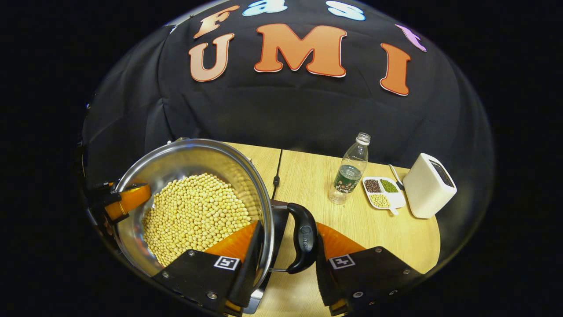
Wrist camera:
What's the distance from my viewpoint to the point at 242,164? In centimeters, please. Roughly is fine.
16 cm
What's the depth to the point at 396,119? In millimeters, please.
444 mm
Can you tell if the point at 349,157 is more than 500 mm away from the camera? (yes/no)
no
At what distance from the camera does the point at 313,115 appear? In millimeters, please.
547 mm
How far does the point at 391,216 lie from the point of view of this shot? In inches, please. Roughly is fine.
13 in
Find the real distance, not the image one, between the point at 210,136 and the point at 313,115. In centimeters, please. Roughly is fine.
53 cm
